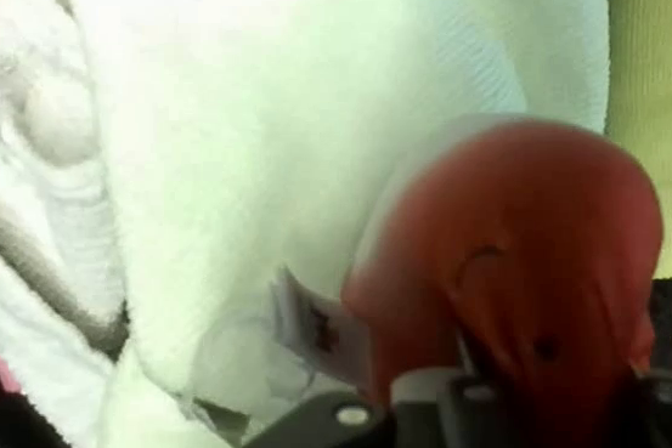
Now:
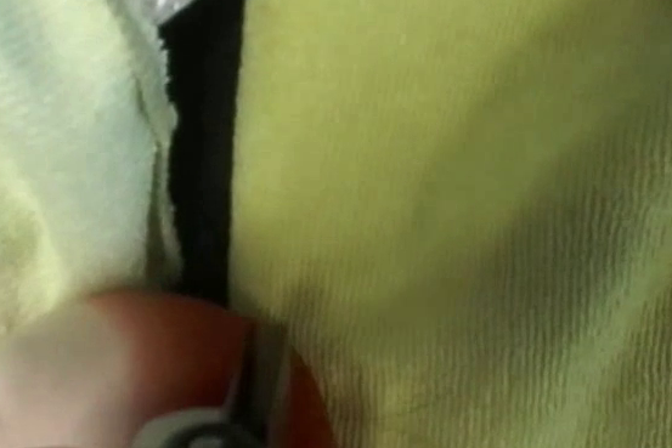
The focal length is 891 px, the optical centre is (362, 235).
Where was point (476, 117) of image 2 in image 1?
out of view
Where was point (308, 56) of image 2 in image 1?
out of view
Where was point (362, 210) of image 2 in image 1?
out of view
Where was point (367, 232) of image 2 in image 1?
out of view
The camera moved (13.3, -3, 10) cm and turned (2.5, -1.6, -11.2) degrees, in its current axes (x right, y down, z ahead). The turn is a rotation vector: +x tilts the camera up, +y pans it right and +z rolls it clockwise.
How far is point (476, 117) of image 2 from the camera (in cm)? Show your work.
Match in image 1: out of view, so can't triangulate
Estimated depth ≈ 19.3 cm
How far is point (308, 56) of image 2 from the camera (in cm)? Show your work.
Match in image 1: out of view, so can't triangulate
Estimated depth ≈ 19.2 cm
